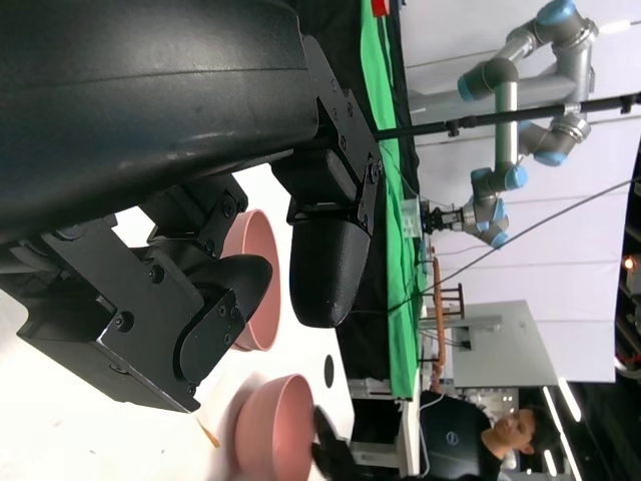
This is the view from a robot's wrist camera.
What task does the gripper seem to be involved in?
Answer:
Handling pink bowls
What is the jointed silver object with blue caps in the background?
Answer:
It is a robot arm.
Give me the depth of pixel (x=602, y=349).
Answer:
2.45 m.
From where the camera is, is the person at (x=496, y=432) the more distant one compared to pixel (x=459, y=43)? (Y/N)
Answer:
N
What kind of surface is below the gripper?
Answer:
It is a white tabletop.
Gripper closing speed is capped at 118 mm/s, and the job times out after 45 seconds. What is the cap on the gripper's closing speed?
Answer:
118 mm/s
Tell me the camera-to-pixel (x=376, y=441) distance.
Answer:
Close to 1.58 m.
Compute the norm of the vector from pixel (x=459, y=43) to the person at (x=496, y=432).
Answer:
I'd say 2.01 m.
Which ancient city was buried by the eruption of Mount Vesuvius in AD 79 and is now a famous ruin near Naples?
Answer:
Pompeii
